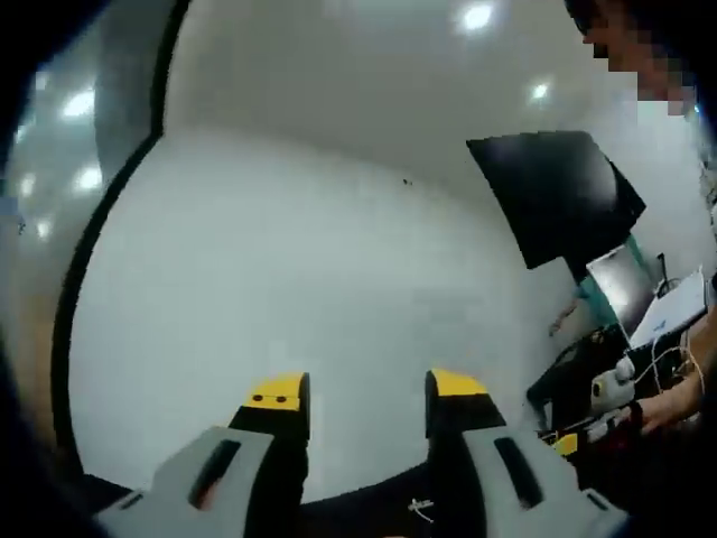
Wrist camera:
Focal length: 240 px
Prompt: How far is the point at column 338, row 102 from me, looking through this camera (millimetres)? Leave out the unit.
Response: 1176

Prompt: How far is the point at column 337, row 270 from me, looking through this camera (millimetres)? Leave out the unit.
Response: 882

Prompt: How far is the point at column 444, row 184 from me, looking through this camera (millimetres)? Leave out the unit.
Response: 1993

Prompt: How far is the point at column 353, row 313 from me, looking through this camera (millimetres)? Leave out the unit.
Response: 803

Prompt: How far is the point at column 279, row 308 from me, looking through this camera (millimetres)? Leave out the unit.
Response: 686

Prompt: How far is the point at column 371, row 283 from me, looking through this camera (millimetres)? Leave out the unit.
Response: 924

